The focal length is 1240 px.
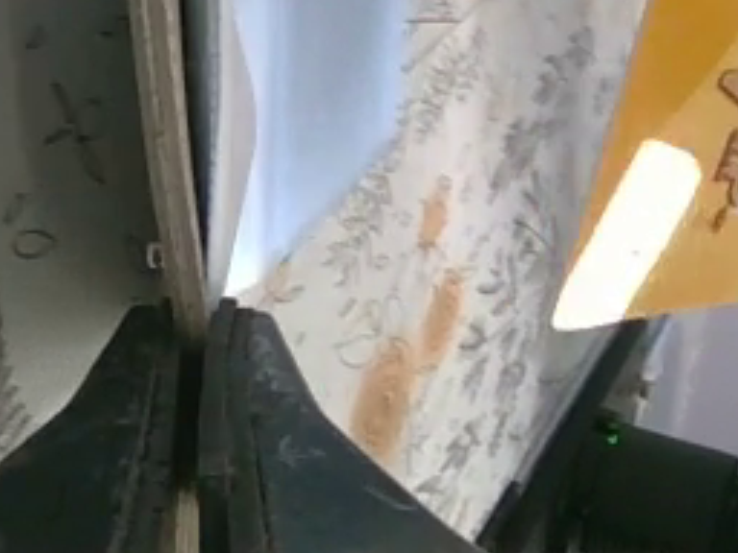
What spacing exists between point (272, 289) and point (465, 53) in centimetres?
10.9

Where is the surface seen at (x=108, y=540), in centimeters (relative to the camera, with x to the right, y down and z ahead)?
(-1.7, 1.7, 7.8)

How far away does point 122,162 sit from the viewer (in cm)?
19.4

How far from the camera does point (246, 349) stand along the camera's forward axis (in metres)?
0.12

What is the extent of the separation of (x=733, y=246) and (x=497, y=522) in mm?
278

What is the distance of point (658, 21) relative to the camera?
0.18 meters

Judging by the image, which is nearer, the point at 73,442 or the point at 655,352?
the point at 73,442

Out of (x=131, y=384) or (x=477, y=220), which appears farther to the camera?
(x=477, y=220)

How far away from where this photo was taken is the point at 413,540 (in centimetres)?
8.3

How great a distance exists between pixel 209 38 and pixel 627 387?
50.6 centimetres

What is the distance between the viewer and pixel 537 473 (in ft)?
1.68

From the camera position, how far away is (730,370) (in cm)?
86.5

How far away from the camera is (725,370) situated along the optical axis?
866mm

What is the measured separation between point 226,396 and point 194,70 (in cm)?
3.7

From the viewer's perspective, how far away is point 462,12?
1.058ft

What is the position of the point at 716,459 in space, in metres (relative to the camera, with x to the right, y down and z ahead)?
(0.140, 0.074, 0.537)

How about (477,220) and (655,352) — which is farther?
(655,352)

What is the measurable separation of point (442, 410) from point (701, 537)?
0.607 ft

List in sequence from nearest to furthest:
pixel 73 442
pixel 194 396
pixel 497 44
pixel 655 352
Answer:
pixel 73 442, pixel 194 396, pixel 497 44, pixel 655 352

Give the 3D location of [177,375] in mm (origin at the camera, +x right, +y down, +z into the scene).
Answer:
(-19, 9, 119)

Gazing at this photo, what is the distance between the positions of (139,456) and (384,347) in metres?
0.23

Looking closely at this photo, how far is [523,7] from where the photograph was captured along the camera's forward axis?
370mm

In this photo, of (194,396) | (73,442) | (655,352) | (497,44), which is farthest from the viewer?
(655,352)
